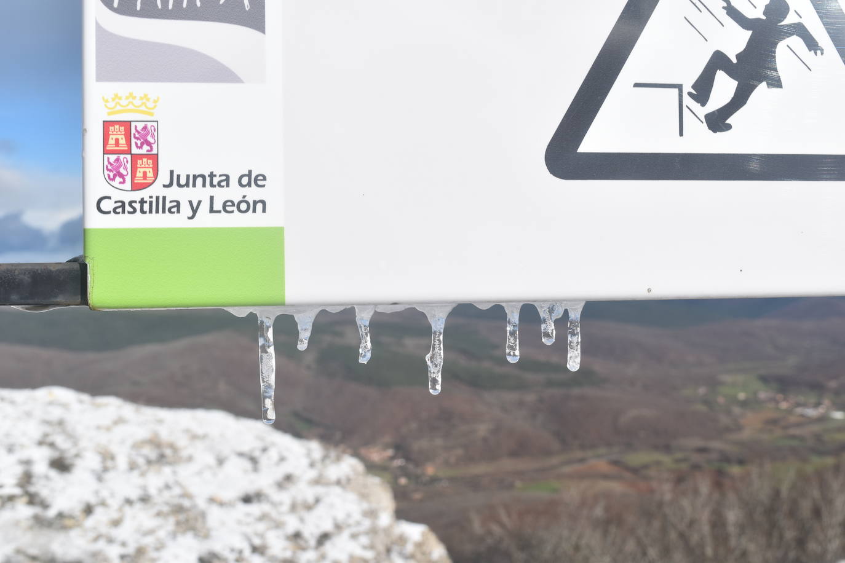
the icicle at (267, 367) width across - 1 cm
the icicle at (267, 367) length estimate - 8 cm
